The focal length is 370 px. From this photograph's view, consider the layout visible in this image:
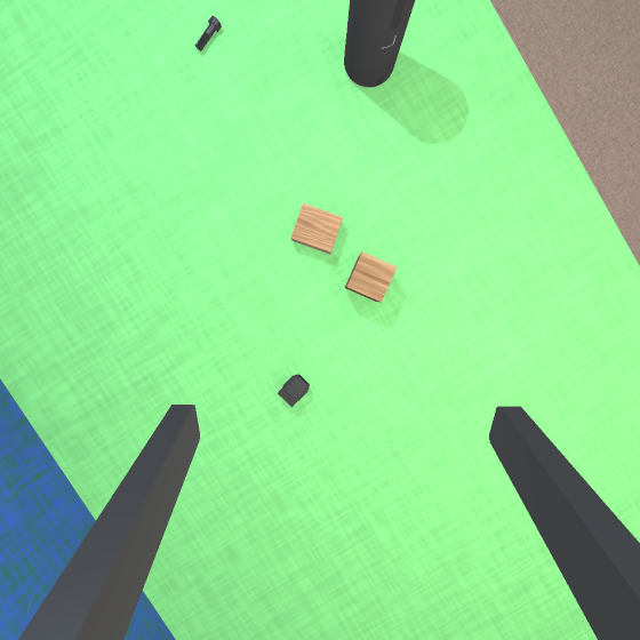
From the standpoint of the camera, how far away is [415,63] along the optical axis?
38.8cm

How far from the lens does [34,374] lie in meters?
0.41

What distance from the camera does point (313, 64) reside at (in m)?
0.39

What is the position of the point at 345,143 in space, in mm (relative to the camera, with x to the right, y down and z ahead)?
(28, -189, 393)

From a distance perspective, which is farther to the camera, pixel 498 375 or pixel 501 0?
pixel 501 0

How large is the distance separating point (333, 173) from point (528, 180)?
0.691 ft

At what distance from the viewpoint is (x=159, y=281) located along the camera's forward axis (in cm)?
40.1

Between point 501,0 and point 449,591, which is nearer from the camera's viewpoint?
point 449,591

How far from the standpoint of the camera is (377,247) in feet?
1.31

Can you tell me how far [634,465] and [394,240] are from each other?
371 millimetres

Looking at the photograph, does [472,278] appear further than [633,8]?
No

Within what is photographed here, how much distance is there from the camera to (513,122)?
1.284 ft

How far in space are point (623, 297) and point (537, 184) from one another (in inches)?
6.15

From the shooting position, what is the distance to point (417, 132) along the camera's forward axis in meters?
0.39

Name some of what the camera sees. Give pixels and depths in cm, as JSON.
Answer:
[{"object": "plug", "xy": [294, 390], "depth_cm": 38.8}, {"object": "can", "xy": [375, 39], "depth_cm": 31.4}, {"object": "bolt", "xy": [208, 32], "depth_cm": 37.7}, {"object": "block", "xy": [370, 277], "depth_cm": 36.3}]

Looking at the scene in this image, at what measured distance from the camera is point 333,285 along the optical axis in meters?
0.40

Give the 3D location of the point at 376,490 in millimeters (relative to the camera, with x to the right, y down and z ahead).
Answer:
(64, 193, 415)

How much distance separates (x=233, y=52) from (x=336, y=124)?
0.13 m
